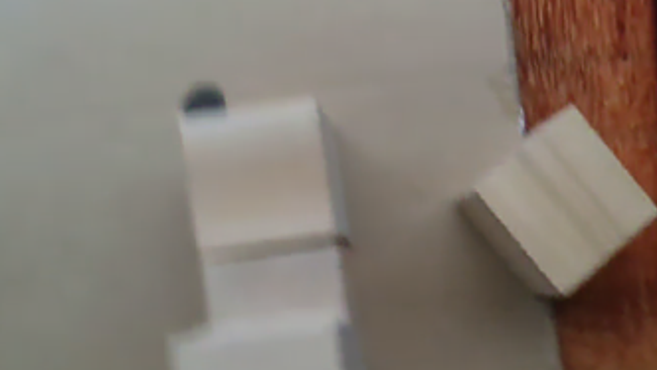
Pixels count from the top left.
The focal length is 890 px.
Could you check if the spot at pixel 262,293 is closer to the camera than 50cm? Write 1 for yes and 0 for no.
1
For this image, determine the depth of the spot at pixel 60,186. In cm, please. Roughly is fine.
The camera sees the spot at pixel 60,186 at a depth of 47cm.
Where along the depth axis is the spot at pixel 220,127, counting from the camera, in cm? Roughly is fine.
The distance between the lens and the spot at pixel 220,127 is 40cm.
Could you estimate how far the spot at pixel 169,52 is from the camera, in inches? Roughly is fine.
Looking through the camera, the spot at pixel 169,52 is about 18in away.
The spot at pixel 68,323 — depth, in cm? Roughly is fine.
From the viewpoint of this photo, the spot at pixel 68,323 is 46cm away.
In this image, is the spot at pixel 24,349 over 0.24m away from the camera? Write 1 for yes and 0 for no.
1
